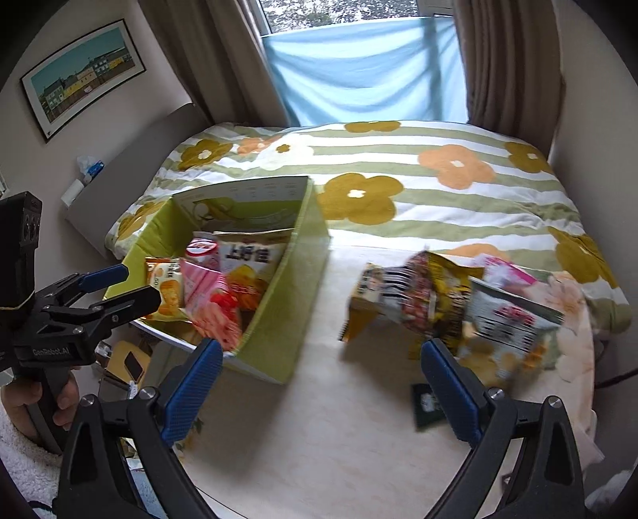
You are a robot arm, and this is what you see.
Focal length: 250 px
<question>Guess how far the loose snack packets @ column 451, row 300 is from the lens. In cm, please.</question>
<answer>I'd say 22.7 cm.</answer>
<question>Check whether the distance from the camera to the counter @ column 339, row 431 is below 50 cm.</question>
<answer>yes</answer>
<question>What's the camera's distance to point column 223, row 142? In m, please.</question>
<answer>1.163 m from the camera.</answer>
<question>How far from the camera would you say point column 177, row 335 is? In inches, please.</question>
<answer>That's 13.9 in.</answer>
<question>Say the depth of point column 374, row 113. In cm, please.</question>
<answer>Maybe 120.3 cm.</answer>
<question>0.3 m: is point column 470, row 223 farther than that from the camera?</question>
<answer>yes</answer>
